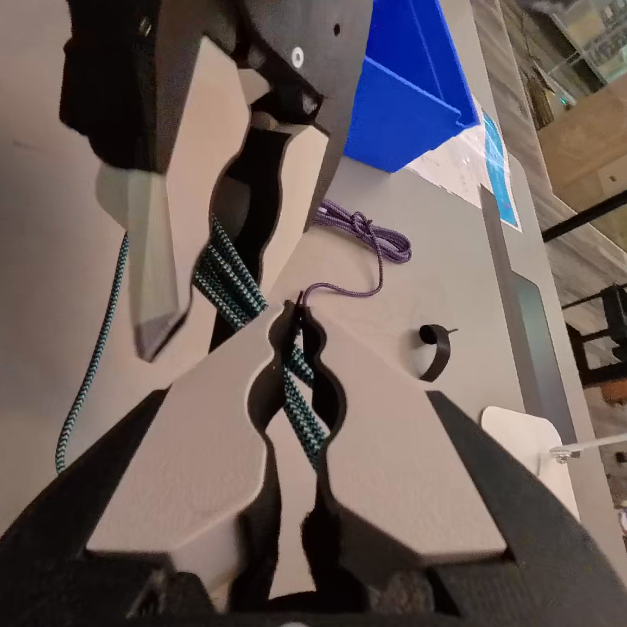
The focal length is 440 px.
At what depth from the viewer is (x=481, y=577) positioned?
5.8 centimetres

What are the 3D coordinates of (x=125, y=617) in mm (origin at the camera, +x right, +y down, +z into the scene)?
(-24, 39, 51)

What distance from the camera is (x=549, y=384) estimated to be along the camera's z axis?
1.914 feet

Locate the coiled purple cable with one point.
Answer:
(365, 233)

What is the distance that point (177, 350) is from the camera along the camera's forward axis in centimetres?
27.0

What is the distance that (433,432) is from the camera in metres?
0.083

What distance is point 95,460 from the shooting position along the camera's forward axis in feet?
0.243

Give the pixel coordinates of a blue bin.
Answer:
(404,81)

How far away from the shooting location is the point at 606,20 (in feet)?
15.342

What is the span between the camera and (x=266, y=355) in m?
0.104

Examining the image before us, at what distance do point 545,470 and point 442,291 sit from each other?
0.230 metres

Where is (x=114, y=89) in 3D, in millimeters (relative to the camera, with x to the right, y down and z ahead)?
(-60, -65, 135)

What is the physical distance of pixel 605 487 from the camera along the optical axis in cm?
57.8
